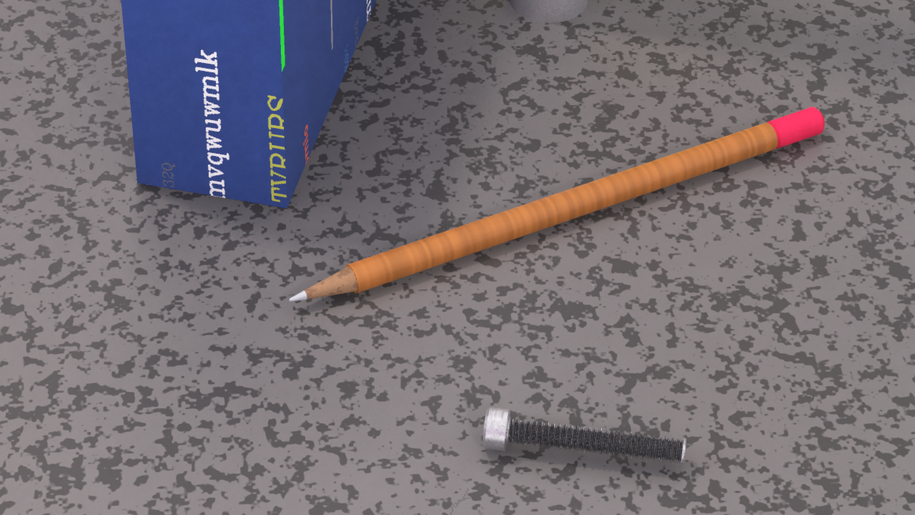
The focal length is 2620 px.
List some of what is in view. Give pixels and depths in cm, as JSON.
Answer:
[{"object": "bolt", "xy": [572, 438], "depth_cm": 57.1}]

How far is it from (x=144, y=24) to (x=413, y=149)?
0.268 ft

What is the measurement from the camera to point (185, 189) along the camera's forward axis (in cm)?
63.7

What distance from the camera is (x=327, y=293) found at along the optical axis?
60.8cm

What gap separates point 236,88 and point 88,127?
2.39 inches

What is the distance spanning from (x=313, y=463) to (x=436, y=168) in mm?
103

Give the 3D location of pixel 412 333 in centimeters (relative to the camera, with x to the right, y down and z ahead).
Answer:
(-1.0, 1.8, 60.3)

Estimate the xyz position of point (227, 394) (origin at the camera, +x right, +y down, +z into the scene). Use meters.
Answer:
(-0.052, 0.031, 0.588)

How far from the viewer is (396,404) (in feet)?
1.924

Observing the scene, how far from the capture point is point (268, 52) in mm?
602

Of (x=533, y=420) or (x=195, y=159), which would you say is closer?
(x=533, y=420)

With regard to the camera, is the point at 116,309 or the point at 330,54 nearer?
the point at 116,309

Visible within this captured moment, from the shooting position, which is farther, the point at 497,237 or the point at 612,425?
the point at 497,237

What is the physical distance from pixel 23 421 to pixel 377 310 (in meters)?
0.086

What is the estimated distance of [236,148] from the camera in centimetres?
62.4

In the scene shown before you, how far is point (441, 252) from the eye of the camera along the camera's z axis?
61.6cm

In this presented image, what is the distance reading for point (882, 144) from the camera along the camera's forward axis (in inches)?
25.82

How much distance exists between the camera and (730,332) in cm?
60.5
